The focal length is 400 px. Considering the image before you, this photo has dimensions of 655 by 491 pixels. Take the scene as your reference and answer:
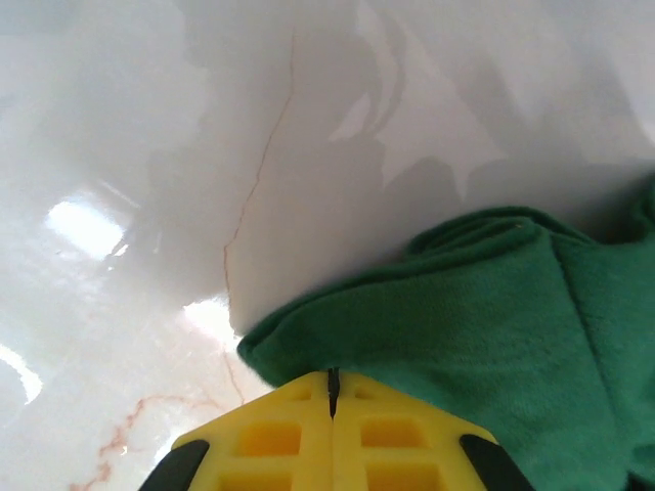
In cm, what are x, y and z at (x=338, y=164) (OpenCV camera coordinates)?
(0.2, -1.6, 8.1)

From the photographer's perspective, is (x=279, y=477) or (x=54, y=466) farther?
(x=54, y=466)

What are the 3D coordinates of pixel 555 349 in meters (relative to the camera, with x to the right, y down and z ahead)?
(0.052, 0.024, 0.092)

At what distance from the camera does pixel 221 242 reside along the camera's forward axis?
0.086m

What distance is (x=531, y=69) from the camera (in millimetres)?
78

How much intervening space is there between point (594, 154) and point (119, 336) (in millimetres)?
115

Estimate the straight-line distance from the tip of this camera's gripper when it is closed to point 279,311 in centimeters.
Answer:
2.3

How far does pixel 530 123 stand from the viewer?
3.27 inches

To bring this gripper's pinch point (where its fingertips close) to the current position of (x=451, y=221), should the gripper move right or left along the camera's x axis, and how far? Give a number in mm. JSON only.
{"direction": "right", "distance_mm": 26}

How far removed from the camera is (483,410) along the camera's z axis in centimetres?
9.6

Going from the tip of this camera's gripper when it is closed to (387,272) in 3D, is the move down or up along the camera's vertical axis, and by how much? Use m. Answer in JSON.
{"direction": "up", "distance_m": 0.029}

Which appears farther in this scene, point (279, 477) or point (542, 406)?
point (542, 406)

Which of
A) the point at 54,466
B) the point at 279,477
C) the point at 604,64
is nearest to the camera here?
the point at 279,477

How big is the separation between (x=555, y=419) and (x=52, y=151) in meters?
0.125

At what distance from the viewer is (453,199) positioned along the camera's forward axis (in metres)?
0.088

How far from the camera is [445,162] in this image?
84 mm

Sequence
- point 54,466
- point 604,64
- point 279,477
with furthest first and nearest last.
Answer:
point 54,466 > point 604,64 > point 279,477

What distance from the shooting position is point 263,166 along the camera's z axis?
80 mm

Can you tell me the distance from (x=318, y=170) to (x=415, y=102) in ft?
0.075

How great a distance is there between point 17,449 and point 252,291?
0.077 meters

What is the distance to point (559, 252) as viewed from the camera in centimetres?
8.8

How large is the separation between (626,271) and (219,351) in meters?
0.095

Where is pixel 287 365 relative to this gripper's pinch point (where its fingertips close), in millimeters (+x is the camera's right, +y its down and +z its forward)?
(-11, -7, 1)

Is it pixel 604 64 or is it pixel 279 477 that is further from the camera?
pixel 604 64

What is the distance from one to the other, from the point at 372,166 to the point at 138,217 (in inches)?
1.91

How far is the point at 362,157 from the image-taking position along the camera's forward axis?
0.082 metres

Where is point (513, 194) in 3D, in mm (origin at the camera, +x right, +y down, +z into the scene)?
(42, -11, 90)
